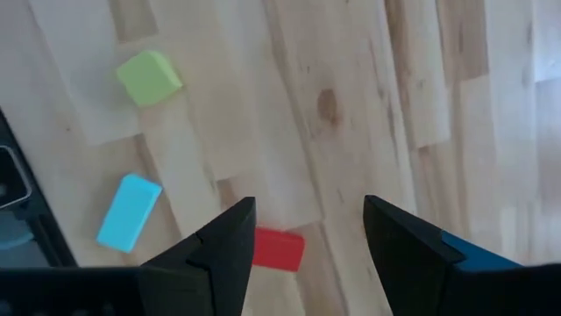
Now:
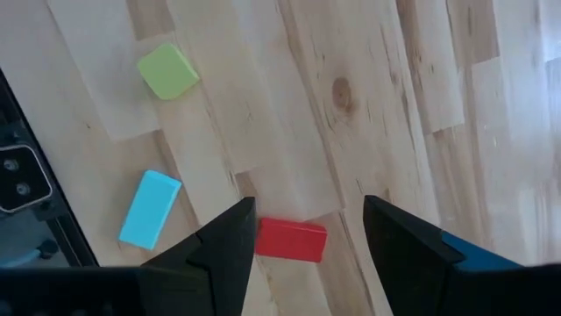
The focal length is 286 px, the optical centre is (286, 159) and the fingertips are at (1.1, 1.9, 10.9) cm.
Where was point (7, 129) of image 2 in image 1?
out of view
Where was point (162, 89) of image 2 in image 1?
[141, 96]
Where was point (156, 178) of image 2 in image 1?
[136, 182]
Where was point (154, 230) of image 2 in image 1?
[132, 233]
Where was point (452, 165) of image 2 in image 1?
[436, 181]
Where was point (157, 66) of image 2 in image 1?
[136, 73]
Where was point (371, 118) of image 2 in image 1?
[355, 132]
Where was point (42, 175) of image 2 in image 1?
[19, 175]
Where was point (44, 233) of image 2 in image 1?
[24, 232]
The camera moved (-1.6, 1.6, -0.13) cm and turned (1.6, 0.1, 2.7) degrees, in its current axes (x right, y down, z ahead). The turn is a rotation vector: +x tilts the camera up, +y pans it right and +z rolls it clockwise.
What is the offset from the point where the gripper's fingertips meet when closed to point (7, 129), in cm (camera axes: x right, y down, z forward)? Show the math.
Match in image 1: out of view, so can't triangulate
Estimated depth ≈ 21.2 cm
Right of the camera ≈ -21.0 cm
Down from the camera ≈ -2.2 cm
From the fingertips = (right, down, depth) - fingertips = (-21.0, -2.2, 21.2) - (1.1, 1.9, 10.9) = (-22.1, -4.1, 10.3) cm
Between the fingers? no
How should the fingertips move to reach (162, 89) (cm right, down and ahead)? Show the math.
Match in image 1: (141, 96)
Lens distortion: small
Without the rotation = (141, 96) rotated by (-1.6, -0.1, -2.7) degrees = (139, 111)
Parallax in x = 139 - 162 = -23 px
Pixels from centre = 139 - 286 = -147 px
Depth = (focal length · move right - pixels from centre · move ahead) / parallax = (286 · (-1.6) - (-147) · (-0.13)) / (-23) = (-457.6 - 19.11) / (-23) = -476.71 / (-23) = 20.7 cm
Right of the camera = (x - centre x) · depth / focal length = (162 - 286) · 20.7 / 286 = -9.0 cm
Down from the camera = (y - centre y) · depth / focal length = (89 - 159) · 20.7 / 286 = -5.1 cm
From the fingertips = (right, down, depth) - fingertips = (-9.0, -5.1, 20.7) - (1.1, 1.9, 10.9) = (-10.1, -7.0, 9.8) cm
Between the fingers? no
